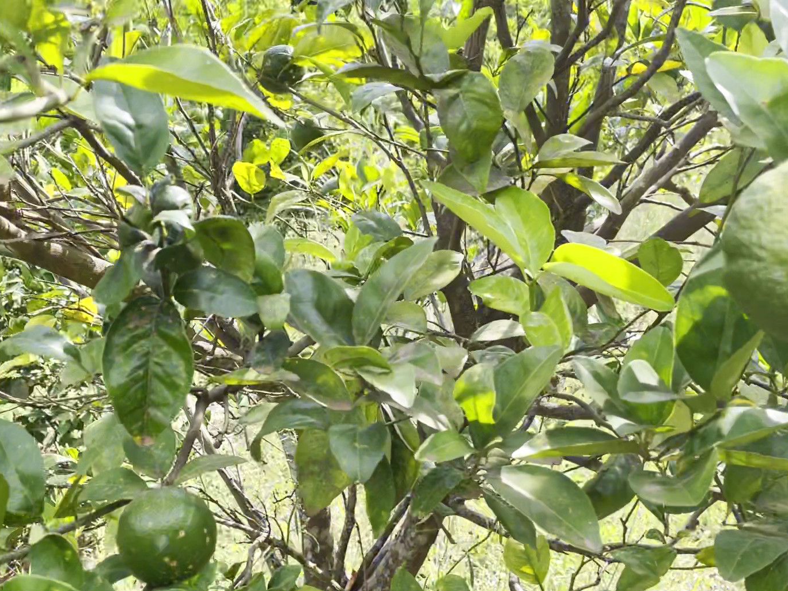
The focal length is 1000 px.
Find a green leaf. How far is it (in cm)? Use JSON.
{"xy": [186, 78], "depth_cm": 41.6}
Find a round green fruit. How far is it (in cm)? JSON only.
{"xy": [166, 536], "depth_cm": 69.1}
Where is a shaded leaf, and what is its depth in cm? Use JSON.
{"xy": [148, 367], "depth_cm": 62.6}
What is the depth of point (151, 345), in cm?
62.8
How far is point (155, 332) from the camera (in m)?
0.631
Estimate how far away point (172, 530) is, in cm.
69.4
